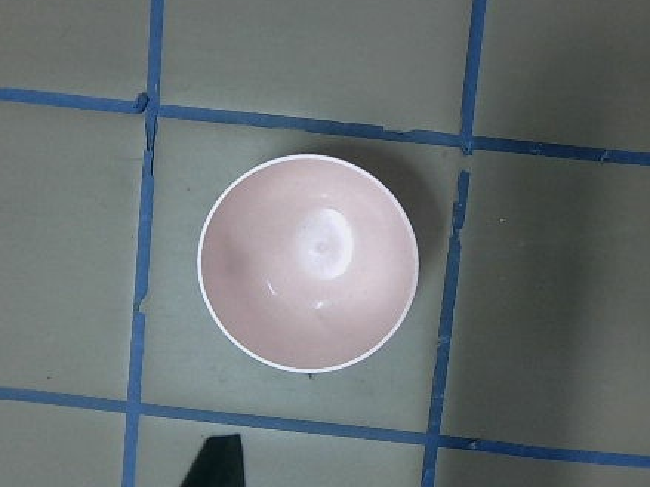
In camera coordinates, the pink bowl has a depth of 51.9 centimeters.
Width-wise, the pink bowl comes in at 14.8 centimeters.
